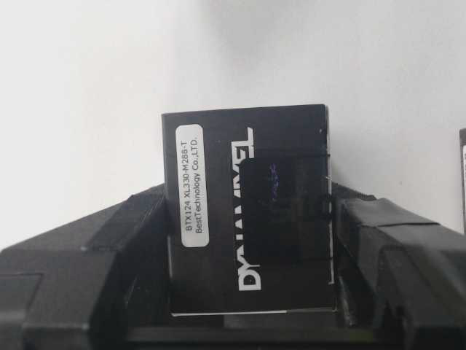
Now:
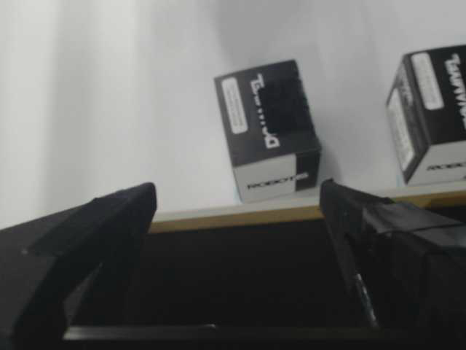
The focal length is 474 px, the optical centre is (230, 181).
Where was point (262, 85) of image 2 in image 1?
[250, 154]
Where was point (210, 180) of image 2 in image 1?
hidden
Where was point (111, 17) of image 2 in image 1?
out of view
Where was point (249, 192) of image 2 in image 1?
hidden
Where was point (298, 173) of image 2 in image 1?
hidden
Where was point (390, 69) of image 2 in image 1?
out of view
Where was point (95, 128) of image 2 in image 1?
out of view
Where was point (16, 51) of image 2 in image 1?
out of view
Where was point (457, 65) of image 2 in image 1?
out of view
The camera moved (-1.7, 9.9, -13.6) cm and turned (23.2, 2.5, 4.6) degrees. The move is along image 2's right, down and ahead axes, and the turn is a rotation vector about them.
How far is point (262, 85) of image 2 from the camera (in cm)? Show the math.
In image 1: (250, 154)
Lens distortion: small
Without the rotation = (250, 154) rotated by (-23.2, -2.5, -4.6) degrees = (235, 352)
Parallax in y = 352 - 85 = 267 px
Pixels from centre = 352 - 181 = 171 px
Depth = (focal length * move down - pixels from centre * move ahead) / parallax = (474 * 9.9 - 171 * (-13.6)) / 267 = (4692.6 - (-2325.6)) / 267 = 7018.2 / 267 = 26.3 cm
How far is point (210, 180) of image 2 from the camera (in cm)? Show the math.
In image 1: hidden, so can't triangulate
Depth by eye ≈ 30.4 cm
